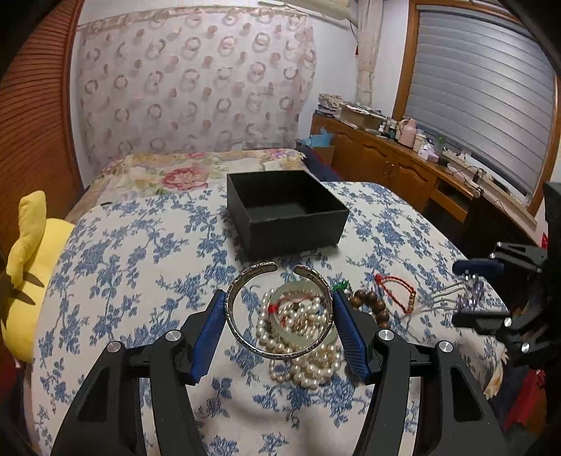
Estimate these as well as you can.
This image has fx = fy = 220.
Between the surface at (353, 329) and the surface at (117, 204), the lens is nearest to the surface at (353, 329).
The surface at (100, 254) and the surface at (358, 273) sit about 340mm from each other.
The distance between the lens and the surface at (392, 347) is 67mm.
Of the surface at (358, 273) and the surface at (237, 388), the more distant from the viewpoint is the surface at (358, 273).
